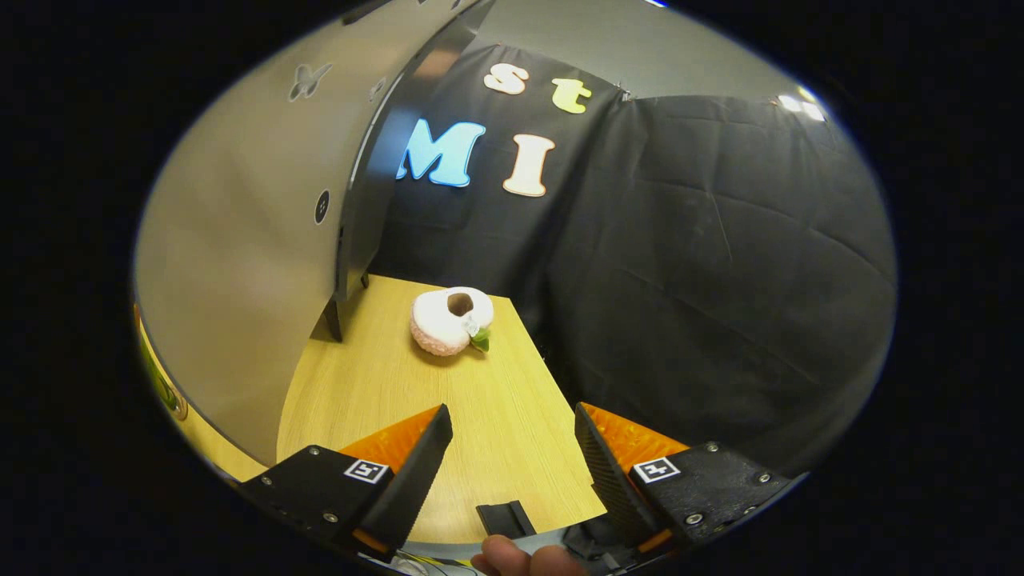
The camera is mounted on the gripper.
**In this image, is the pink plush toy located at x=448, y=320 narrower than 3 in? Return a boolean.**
false

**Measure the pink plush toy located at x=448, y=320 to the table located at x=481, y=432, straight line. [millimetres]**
232 mm

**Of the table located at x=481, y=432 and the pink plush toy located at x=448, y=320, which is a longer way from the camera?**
the pink plush toy

